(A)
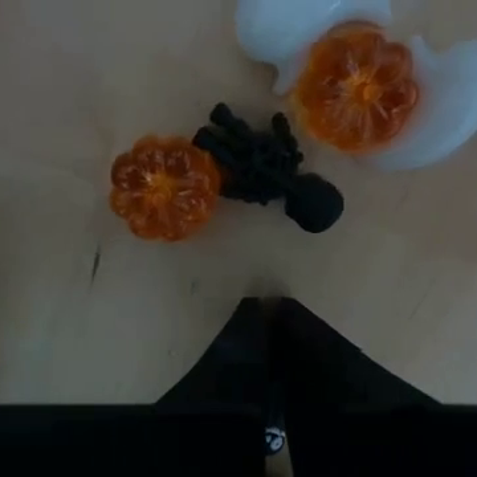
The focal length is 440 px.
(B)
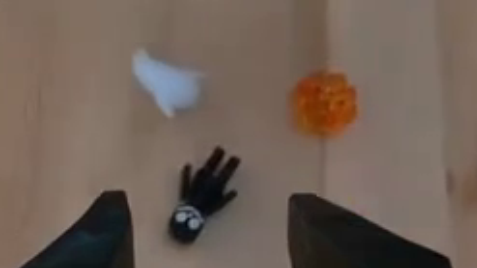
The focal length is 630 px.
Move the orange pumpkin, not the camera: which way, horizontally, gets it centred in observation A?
Right.
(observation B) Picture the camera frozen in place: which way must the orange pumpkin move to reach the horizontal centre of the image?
Left.
